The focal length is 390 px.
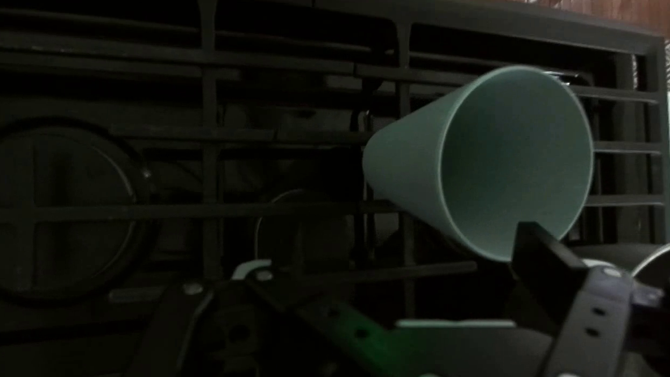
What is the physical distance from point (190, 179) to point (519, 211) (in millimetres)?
236

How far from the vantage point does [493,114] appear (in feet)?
0.76

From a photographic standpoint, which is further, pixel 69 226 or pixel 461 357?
pixel 69 226

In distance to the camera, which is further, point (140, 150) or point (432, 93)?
point (432, 93)

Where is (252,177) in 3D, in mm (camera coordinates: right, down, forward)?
(-67, -9, 320)

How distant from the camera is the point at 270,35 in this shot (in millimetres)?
313

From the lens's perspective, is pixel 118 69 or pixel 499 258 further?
pixel 118 69

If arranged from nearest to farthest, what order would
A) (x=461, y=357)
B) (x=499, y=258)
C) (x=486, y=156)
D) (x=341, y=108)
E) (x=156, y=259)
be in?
(x=461, y=357) → (x=499, y=258) → (x=486, y=156) → (x=156, y=259) → (x=341, y=108)

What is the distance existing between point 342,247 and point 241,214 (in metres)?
0.10

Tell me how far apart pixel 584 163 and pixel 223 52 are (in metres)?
0.23

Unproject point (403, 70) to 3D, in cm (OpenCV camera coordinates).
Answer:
(5.4, -9.3, 30.9)

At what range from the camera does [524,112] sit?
214 millimetres

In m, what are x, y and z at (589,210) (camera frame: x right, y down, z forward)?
(0.262, 0.023, 0.407)

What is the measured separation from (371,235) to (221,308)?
0.23 m

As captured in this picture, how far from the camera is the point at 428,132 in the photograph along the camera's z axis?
190 mm

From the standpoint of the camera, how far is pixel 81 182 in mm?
273

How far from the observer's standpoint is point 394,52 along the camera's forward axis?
0.32m

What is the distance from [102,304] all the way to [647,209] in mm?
493

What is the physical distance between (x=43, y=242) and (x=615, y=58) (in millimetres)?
525

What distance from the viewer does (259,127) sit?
1.070 feet

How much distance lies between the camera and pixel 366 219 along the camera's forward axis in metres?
0.34

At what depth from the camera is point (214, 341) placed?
0.11 metres

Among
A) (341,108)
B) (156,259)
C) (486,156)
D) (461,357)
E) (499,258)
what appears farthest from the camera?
(341,108)
